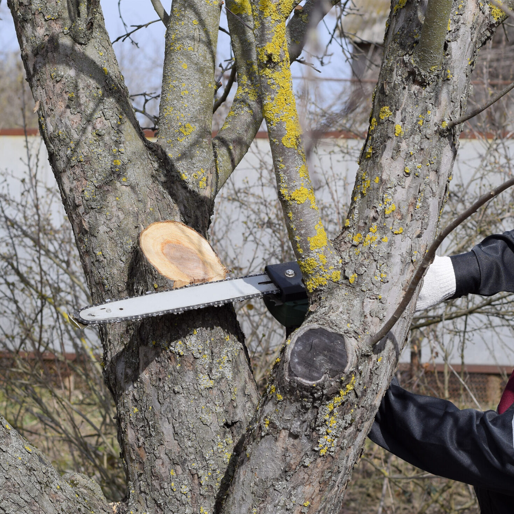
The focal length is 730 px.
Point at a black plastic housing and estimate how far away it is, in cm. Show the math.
Pixel: (286, 281)
Edge pixels: (275, 264), (301, 299)
Size in the image = √((301 - 275)² + (299 - 264)²) = 44 px
True size ≈ 7.6 cm
Distance = focal length × true size / size in the image = 730 × 7.6 / 44 = 126.1 cm
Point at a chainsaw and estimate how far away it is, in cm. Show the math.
Pixel: (210, 294)
Edge pixels: (68, 314), (304, 288)
Size in the image = √((304 - 68)² + (314 - 288)²) = 237 px
True size ≈ 39.1 cm
Distance = focal length × true size / size in the image = 730 × 39.1 / 237 = 120.4 cm
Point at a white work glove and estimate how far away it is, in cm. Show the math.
Pixel: (437, 283)
Edge pixels: (423, 310), (449, 257)
Size in the image = √((449 - 423)² + (310 - 257)²) = 59 px
True size ≈ 10.5 cm
Distance = focal length × true size / size in the image = 730 × 10.5 / 59 = 129.9 cm
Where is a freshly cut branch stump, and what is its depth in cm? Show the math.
Pixel: (180, 254)
Edge pixels: (142, 231), (222, 278)
Size in the image = √((222 - 142)² + (278 - 231)²) = 93 px
True size ≈ 15.7 cm
Distance = focal length × true size / size in the image = 730 × 15.7 / 93 = 123.2 cm
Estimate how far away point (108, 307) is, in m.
1.19
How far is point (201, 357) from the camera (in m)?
1.18
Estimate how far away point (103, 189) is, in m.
1.24
